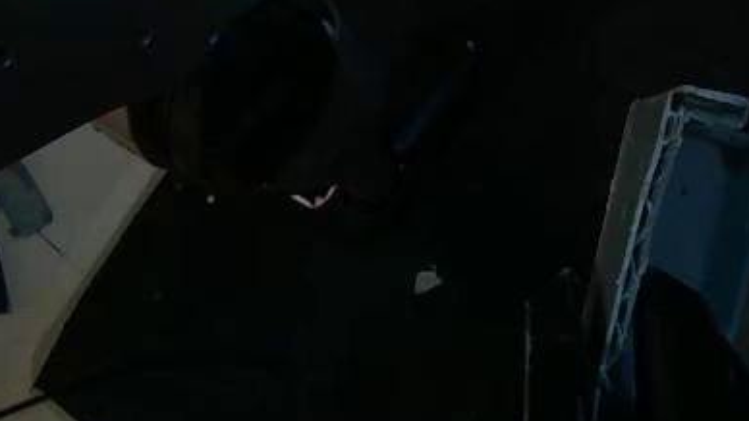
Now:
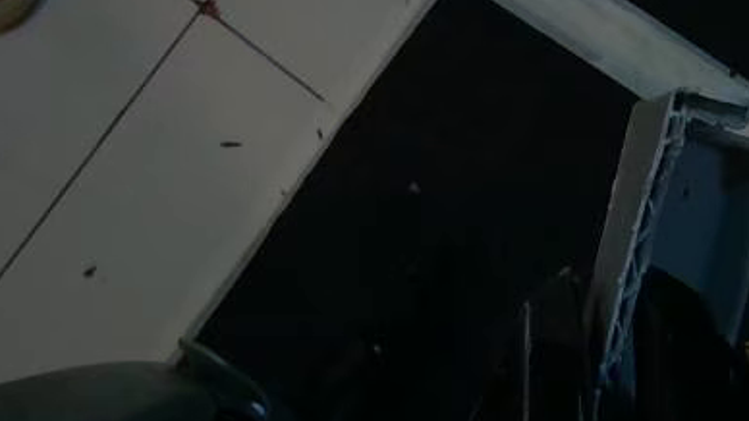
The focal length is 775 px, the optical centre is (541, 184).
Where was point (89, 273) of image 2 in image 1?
out of view
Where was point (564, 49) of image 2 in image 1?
out of view
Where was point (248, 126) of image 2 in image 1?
out of view
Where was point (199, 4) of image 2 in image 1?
out of view
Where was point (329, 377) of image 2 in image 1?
[414, 69]
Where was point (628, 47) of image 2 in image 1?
out of view
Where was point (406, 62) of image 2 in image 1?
out of view
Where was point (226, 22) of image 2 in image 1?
out of view
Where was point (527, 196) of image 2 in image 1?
out of view
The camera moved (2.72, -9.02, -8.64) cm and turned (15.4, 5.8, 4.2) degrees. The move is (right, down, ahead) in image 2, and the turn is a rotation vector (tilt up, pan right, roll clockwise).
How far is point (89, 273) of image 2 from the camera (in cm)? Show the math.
Same point in image 1: out of view, so can't triangulate
Depth by eye ≈ 76.3 cm
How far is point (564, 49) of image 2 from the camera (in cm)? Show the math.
Same point in image 1: out of view, so can't triangulate
Depth by eye ≈ 71.5 cm
